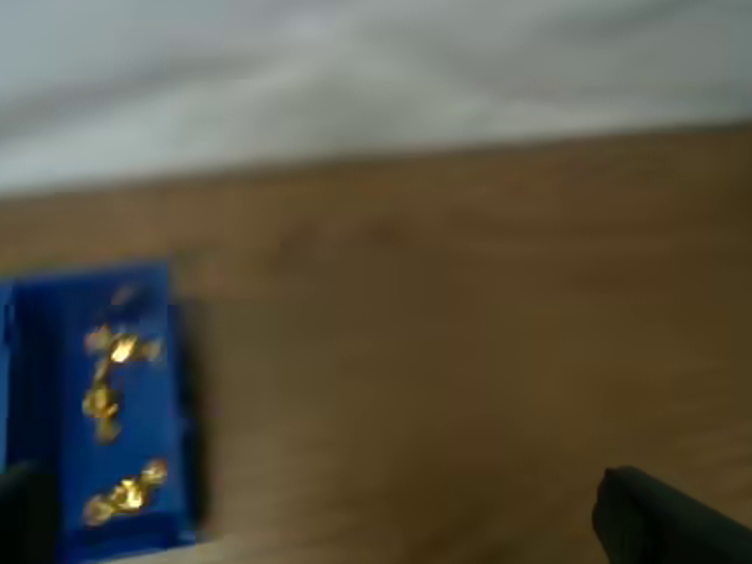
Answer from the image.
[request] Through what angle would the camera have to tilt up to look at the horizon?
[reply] 62°
